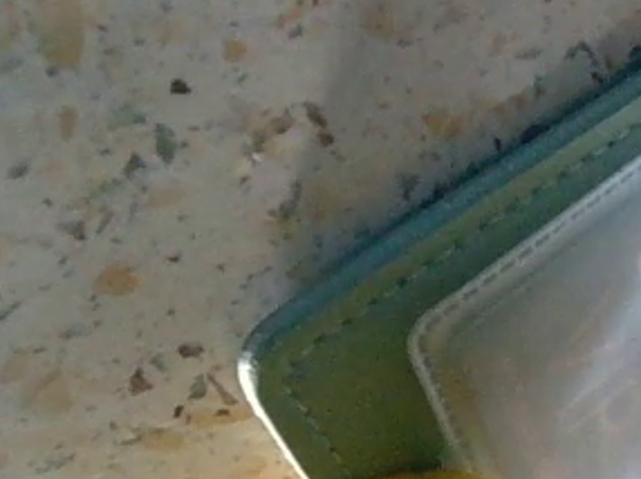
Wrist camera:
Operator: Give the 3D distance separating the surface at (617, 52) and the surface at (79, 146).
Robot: 5.1 centimetres
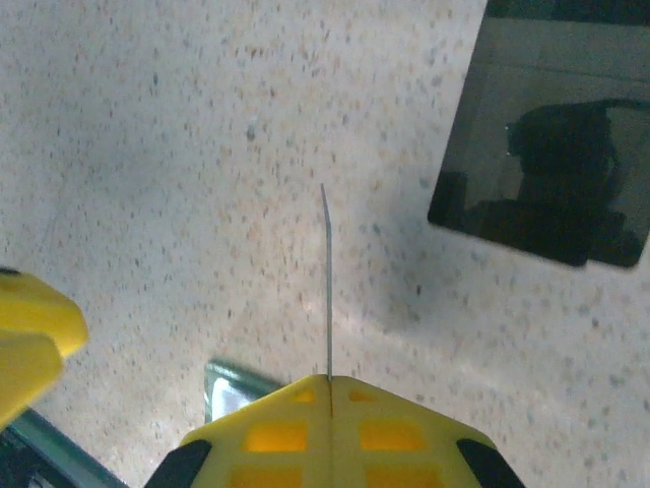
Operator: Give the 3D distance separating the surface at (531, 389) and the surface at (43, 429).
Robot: 41.1 centimetres
